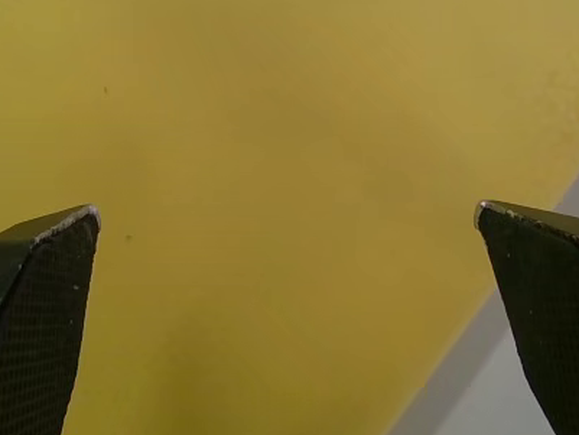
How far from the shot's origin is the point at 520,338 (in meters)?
0.095

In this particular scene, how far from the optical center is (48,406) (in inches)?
2.97

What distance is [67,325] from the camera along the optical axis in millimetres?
84

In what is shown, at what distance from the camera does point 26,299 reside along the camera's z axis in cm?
6.8

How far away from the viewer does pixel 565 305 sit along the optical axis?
81 mm

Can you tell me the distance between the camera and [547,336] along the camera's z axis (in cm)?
8.6

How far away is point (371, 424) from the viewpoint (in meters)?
0.133

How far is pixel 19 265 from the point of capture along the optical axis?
0.068m

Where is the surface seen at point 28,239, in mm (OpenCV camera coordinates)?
(-35, 3, 73)

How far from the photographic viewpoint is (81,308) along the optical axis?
93 millimetres
